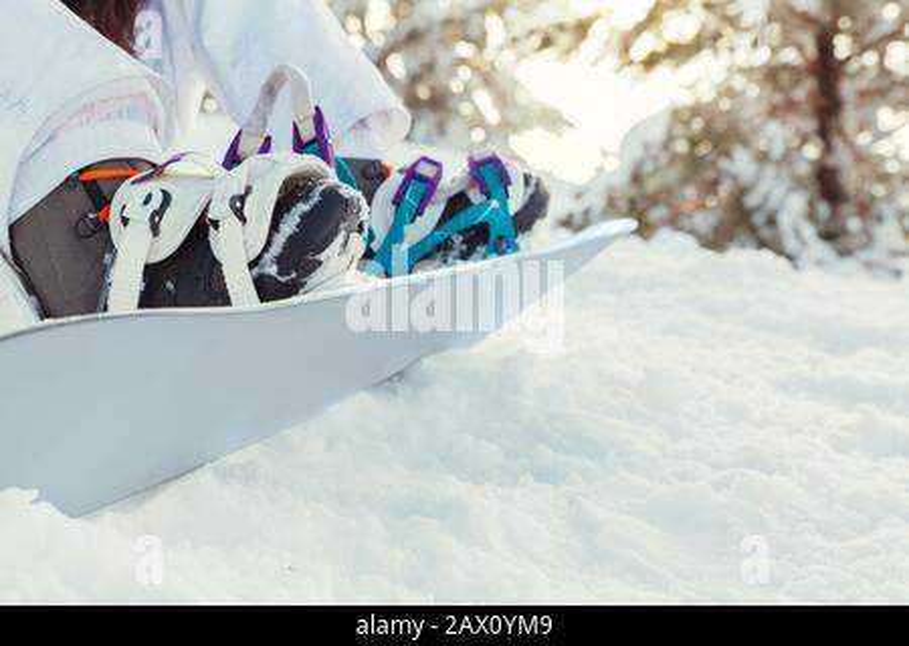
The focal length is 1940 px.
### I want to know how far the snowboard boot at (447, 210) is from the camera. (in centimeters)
I'd say 196.0 cm.

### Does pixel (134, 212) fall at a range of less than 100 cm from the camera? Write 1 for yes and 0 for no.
0

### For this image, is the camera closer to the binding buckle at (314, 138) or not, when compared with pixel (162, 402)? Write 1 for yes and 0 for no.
0

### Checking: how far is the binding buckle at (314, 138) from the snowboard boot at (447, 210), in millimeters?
183 mm or so.

